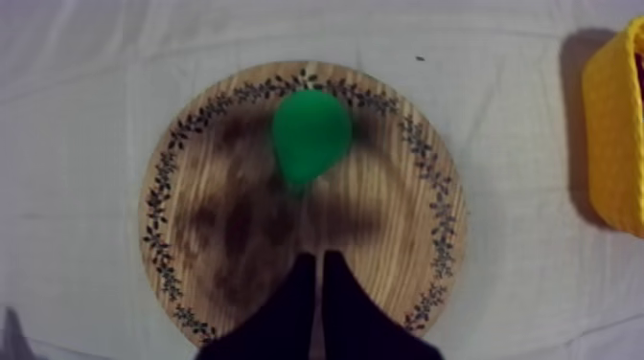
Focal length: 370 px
Prompt: How far does the point at (154, 153) lie from the point of view of this shot, in cm? Just the number.
Response: 32.4

Prompt: What is the depth value of the point at (105, 294), in cm? Just the number.
Response: 33.5

Prompt: At what distance from the camera does the point at (252, 191) appear, in cm? Just the number.
Response: 33.0

Prompt: What's the depth to the point at (585, 105), in cm? Just the number.
Response: 32.2

Prompt: How far off is the point at (243, 245) from whoever took this picture, in cm? Just the number.
Response: 33.0

Prompt: Find the depth of the point at (276, 168). Report lengths in cm. Just the number.
Response: 33.0

Prompt: Is the point at (407, 316) at less than 80 cm from the camera? Return a boolean.
Response: true

Prompt: How far apart, point to point, are the point at (243, 245) and the point at (105, 294), in cm? Just the number.
Response: 17.6

